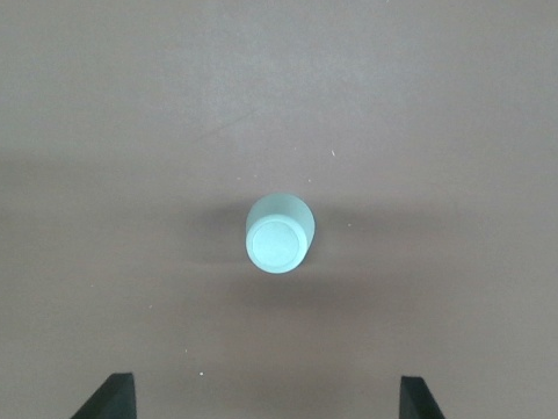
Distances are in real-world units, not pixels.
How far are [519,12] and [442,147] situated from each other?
154 mm

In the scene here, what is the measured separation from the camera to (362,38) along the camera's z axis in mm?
459

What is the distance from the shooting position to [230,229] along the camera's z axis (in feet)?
1.64

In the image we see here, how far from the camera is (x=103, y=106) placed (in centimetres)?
48.4

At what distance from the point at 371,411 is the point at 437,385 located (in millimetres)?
85

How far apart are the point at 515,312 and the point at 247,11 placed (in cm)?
44.3

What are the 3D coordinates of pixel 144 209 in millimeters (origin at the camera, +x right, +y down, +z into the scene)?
(-147, 0, 500)

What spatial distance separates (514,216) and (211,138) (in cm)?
34.1

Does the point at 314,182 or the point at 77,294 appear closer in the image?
the point at 314,182

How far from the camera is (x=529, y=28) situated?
44.9 cm

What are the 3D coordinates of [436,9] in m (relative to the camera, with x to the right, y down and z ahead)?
(0.160, -0.202, 0.451)

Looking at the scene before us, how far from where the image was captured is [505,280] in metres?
0.49

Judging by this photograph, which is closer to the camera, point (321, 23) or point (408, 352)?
point (321, 23)

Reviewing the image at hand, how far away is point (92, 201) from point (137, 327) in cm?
15.3

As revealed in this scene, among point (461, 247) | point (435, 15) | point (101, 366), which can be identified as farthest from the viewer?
point (101, 366)

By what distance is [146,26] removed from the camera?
18.43 inches

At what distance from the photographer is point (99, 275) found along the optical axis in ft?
1.69

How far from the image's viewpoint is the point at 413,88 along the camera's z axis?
46.4cm

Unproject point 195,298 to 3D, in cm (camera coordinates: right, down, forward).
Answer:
(-9.5, 10.2, 51.5)

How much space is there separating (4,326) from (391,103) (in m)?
0.51

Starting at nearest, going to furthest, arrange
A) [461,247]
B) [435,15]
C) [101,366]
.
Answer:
[435,15] → [461,247] → [101,366]

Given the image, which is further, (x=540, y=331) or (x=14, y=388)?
(x=14, y=388)

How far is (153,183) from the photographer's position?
49.5 cm
